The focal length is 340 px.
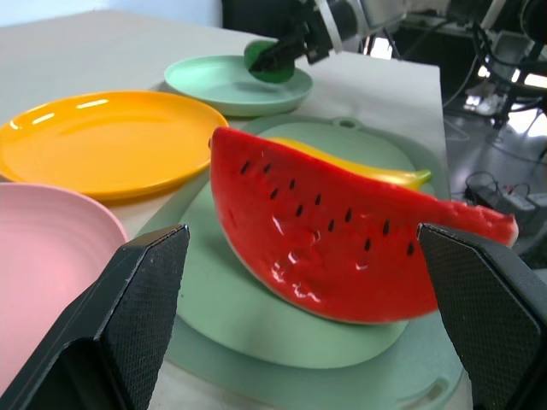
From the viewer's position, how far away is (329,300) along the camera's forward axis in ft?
0.58

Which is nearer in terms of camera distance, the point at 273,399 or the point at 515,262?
the point at 515,262

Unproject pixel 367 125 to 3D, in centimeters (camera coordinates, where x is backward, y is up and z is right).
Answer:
(-39.8, 9.6, 11.0)

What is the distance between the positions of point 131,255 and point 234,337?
11.5 centimetres

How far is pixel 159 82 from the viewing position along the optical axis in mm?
460

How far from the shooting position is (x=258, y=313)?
18.4cm

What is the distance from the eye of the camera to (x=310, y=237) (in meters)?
0.17

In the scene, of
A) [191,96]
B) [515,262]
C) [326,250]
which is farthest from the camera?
[191,96]

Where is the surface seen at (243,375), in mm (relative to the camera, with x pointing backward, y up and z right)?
(-158, -80, -15)

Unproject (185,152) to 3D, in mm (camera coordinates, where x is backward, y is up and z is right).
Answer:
(-311, 50, -81)

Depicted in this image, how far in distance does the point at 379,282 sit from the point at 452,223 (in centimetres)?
4.4

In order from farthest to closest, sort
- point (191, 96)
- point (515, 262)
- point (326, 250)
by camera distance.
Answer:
point (191, 96) > point (326, 250) > point (515, 262)

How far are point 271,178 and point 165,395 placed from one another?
0.11 metres

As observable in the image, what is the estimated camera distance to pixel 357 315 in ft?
0.56

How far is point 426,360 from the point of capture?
170 millimetres

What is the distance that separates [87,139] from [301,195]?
24.6 centimetres

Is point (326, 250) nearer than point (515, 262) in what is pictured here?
No

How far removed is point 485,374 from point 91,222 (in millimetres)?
216

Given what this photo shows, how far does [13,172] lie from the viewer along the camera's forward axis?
0.25 metres

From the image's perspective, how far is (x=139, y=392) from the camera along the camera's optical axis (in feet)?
0.22

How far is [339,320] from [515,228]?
91 millimetres

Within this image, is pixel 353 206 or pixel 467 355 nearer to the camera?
pixel 467 355

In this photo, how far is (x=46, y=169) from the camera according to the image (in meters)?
0.27
